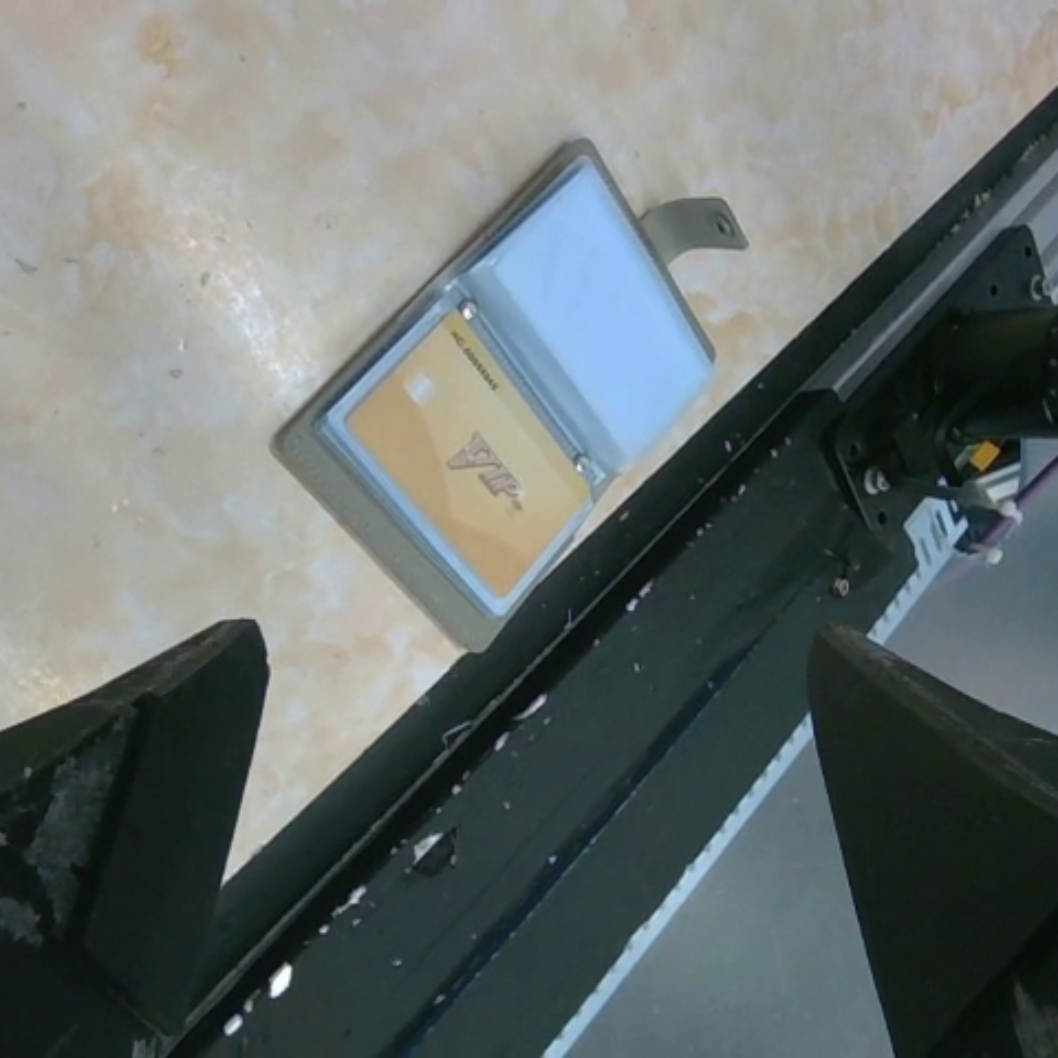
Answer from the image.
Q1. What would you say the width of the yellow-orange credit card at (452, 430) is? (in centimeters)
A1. That'd be about 5 centimeters.

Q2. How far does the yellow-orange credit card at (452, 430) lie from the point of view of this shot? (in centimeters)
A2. Roughly 31 centimeters from the viewpoint.

